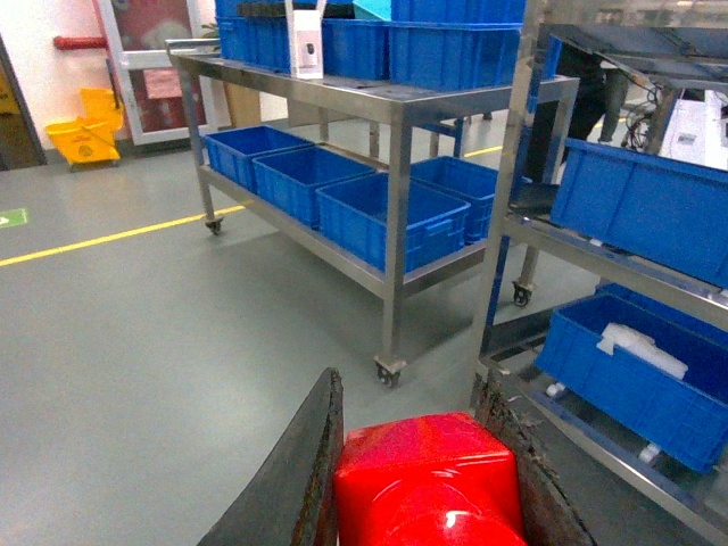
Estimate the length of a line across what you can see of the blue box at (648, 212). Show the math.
True size ~ 17.9 cm
Opposite edges: (638, 254), (661, 158)
Apparent size = sqrt((661 - 638)**2 + (254 - 158)**2) = 99 px
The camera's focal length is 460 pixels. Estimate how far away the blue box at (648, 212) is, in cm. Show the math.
Depth = focal length * true size / apparent size = 460 * 17.9 / 99 = 83.2 cm
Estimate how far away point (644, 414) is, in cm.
102.3
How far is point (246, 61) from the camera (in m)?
1.914
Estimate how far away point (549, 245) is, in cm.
95.4
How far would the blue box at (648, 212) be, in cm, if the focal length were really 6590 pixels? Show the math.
Depth = focal length * true size / apparent size = 6590 * 17.9 / 99 = 1191.5 cm
